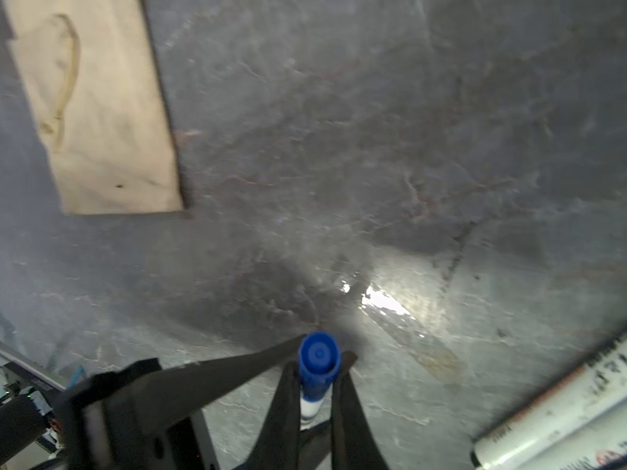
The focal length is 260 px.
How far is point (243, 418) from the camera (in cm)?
21.5
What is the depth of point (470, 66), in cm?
10.5
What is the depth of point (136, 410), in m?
0.11
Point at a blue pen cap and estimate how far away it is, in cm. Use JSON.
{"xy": [319, 353], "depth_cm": 8.0}
